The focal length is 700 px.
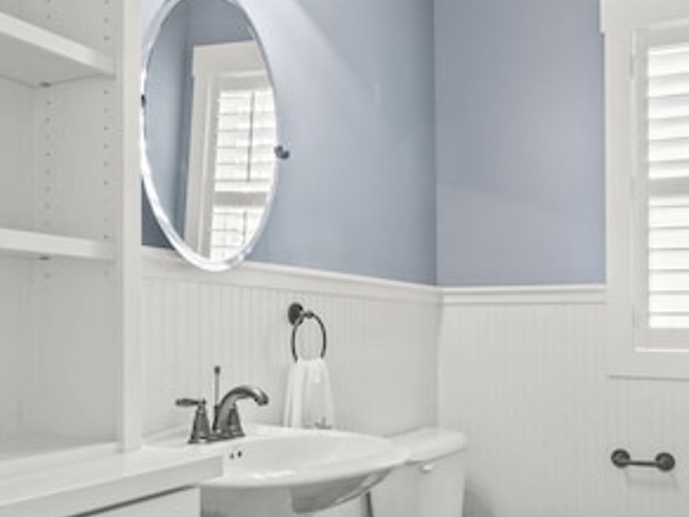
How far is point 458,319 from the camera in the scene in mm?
2809

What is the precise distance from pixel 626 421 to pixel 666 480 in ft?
0.82

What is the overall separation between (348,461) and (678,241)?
5.46 ft

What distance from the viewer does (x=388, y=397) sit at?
248cm

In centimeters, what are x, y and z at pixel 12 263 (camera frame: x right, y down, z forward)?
(-57, 2, 137)

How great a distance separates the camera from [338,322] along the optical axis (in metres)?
2.26

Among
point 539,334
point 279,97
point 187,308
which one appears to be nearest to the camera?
point 187,308

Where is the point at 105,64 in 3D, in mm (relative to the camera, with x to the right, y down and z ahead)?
(-390, -321, 1306)

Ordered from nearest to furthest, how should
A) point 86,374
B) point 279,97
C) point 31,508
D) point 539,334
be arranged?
1. point 31,508
2. point 86,374
3. point 279,97
4. point 539,334

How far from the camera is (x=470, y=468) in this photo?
2.70 m

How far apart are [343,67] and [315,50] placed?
0.51 ft

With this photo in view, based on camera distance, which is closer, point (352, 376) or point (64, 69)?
point (64, 69)

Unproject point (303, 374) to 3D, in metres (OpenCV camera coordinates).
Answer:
(-0.10, 0.33, 1.97)

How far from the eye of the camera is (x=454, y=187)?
291 cm

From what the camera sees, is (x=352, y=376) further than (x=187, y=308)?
Yes

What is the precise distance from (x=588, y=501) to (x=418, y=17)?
80.0 inches

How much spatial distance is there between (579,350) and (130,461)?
1.83 m

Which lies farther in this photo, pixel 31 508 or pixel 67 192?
pixel 67 192

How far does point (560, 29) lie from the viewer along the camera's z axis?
272 centimetres

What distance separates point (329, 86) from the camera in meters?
2.36

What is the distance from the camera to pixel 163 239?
68.4 inches

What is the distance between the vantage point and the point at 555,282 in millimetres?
2627

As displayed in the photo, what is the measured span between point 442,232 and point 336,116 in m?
0.77
